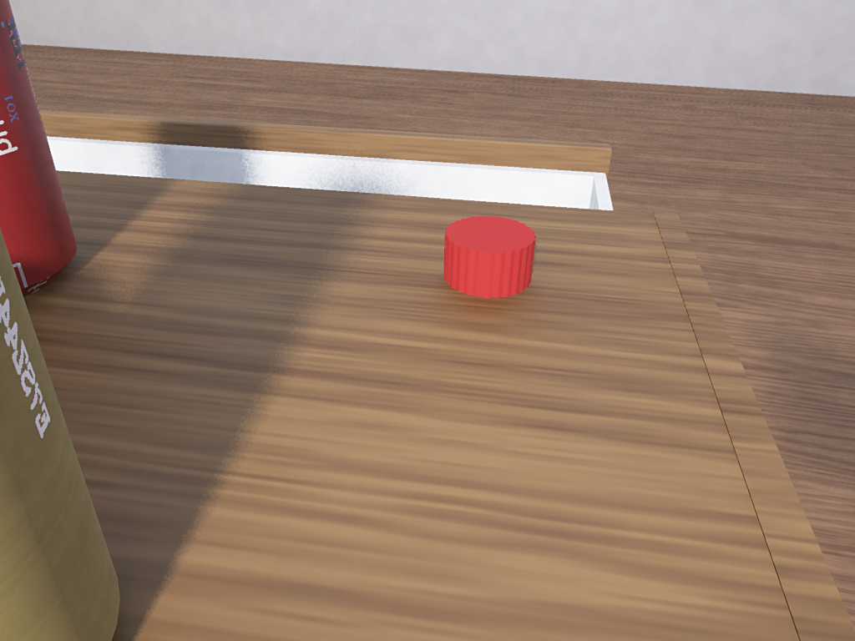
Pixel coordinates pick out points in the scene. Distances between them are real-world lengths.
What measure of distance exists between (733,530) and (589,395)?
2.14 inches

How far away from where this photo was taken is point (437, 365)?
0.675 ft

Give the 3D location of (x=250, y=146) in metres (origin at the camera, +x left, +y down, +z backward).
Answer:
(0.127, -0.125, -0.484)

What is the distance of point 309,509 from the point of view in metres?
0.156

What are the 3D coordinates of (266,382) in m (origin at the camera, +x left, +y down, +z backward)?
(0.047, 0.018, -0.197)

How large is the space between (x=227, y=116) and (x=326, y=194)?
1.921 metres

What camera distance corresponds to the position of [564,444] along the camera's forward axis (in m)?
0.176

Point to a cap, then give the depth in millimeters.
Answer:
(488,256), 234 millimeters

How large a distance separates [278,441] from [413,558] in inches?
2.01

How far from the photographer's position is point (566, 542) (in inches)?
5.86

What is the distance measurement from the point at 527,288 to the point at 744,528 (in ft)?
0.389

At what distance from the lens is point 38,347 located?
0.102 metres

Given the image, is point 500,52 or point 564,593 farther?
point 500,52

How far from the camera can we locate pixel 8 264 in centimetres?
9.4

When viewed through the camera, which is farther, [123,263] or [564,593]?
[123,263]

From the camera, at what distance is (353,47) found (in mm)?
2767

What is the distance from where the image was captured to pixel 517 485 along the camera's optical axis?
0.536 ft

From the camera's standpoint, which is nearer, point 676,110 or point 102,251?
point 102,251
